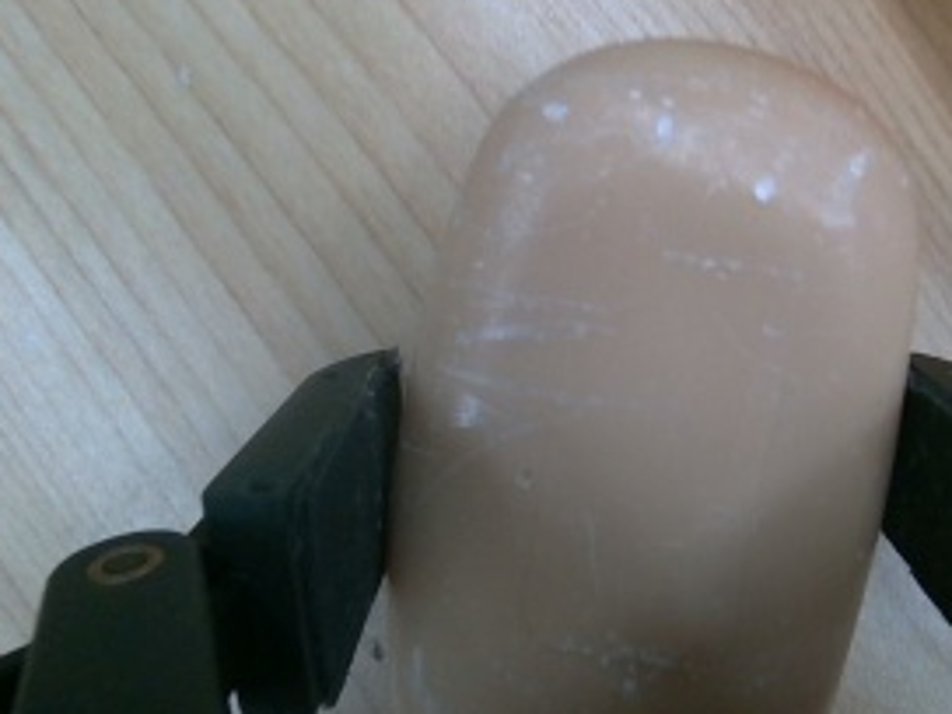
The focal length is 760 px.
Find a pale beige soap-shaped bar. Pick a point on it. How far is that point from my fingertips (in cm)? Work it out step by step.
Where the fingertips would meet: pixel (639, 411), depth ≈ 11.2 cm
Pale beige soap-shaped bar: pixel (656, 355), depth ≈ 7.5 cm
Ahead = object depth - fingertip depth = 7.5 - 11.2 = -3.7 cm
Right of the fingertips ≈ -0.1 cm
Down from the fingertips ≈ -0.8 cm
Straight-line distance = √(ahead² + right² + down²) = √((-3.7)² + (-0.1)² + (-0.8)²) = 3.8 cm
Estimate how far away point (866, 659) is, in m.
0.105
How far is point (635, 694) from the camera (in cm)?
7.8
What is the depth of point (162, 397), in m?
0.105
